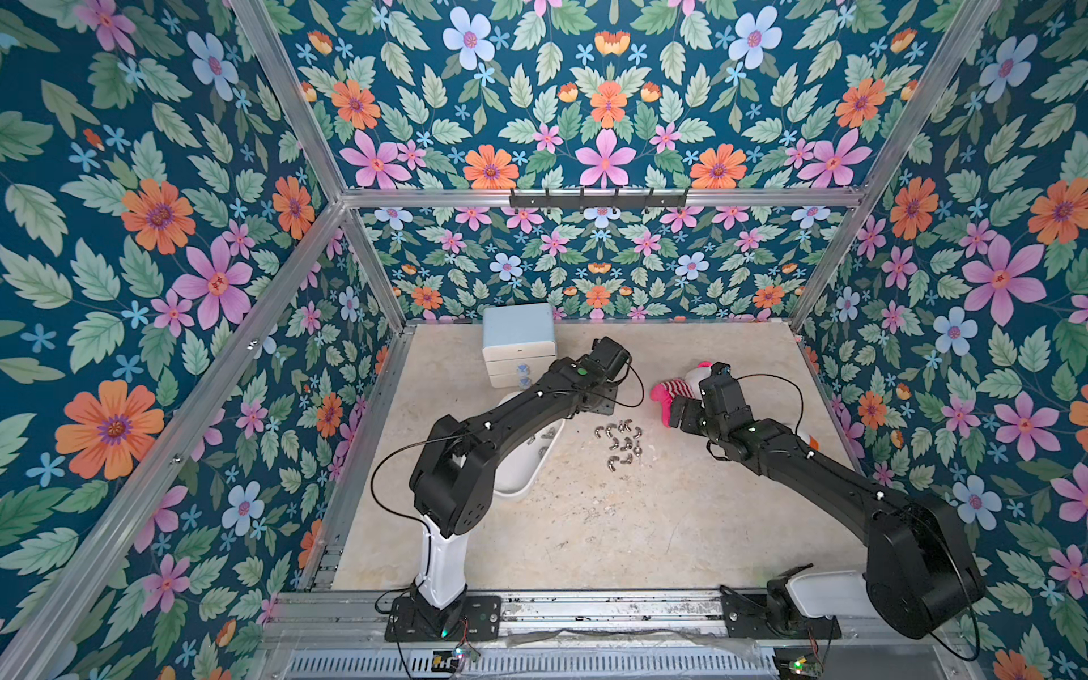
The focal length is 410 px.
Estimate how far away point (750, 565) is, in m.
0.812
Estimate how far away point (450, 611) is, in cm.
65.1
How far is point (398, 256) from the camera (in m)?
1.093
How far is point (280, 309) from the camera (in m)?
0.743
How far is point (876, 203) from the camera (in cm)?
93.6
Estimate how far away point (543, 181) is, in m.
0.937
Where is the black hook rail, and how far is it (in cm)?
(581, 200), 93.7 cm
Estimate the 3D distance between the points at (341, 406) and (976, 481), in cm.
129.6
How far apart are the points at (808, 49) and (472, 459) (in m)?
0.897
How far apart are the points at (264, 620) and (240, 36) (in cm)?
101.4
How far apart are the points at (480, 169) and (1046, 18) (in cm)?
95.1
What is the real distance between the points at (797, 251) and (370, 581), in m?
1.242
